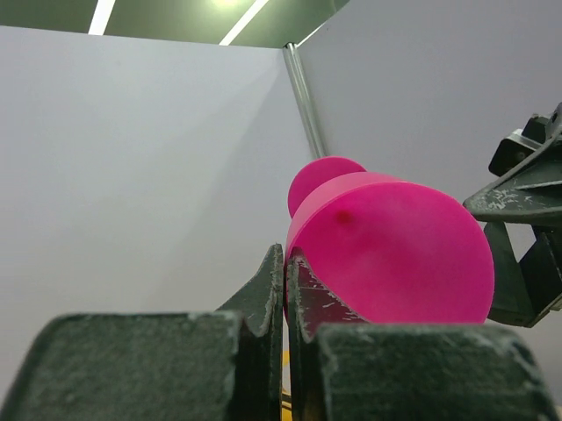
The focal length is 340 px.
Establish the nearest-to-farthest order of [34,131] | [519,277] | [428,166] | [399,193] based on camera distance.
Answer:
[399,193], [519,277], [34,131], [428,166]

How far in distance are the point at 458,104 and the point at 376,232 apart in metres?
0.64

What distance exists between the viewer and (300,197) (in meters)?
0.28

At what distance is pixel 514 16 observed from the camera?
0.59m

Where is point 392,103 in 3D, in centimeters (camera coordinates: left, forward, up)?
(-24.9, 79.3, 24.9)

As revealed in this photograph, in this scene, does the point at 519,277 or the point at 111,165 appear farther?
the point at 111,165

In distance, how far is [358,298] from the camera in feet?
0.56

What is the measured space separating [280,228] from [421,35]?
1.756ft

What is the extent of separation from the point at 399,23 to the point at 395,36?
0.03 meters

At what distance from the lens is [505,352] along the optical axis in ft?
0.10

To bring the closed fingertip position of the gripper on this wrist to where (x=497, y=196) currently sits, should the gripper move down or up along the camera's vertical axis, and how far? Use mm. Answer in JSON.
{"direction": "up", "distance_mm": 28}

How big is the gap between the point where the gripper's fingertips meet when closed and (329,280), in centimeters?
3.8

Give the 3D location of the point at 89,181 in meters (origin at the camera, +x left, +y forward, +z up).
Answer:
(0.355, 0.615, 0.054)

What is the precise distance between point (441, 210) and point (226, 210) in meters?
0.67

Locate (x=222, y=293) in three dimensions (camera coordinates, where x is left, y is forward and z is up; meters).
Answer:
(0.138, 0.750, -0.180)

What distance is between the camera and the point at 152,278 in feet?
2.17

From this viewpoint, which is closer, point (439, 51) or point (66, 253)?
point (66, 253)

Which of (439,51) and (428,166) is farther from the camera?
(428,166)

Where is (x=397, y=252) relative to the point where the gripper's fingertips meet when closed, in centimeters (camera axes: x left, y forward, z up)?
(-5.4, 1.9, -0.1)

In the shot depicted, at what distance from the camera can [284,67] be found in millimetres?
964

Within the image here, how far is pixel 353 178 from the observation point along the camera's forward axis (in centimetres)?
16.1

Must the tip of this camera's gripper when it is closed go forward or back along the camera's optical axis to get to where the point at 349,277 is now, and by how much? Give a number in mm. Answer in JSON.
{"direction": "forward", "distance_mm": 27}

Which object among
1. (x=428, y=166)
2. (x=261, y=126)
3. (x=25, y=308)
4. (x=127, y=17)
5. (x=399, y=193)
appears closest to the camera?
(x=399, y=193)

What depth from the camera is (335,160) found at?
0.926 feet

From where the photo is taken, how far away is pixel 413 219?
157mm

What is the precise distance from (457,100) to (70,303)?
2.668 feet

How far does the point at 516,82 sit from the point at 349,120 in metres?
0.38
